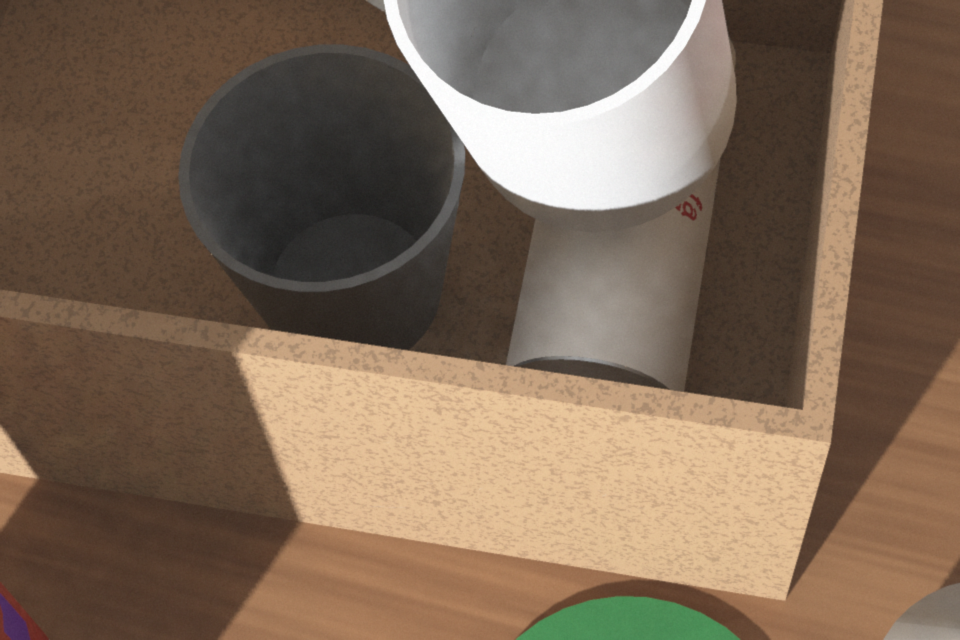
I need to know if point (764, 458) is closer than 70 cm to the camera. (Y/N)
Y.
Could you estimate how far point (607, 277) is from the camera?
About 55.0 cm.
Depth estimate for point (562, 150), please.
About 46.8 cm.
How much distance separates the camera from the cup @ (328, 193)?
About 61.1 cm.
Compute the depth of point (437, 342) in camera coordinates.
About 60.3 cm.
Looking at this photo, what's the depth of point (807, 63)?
About 64.2 cm.
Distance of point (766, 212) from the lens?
About 61.8 cm.
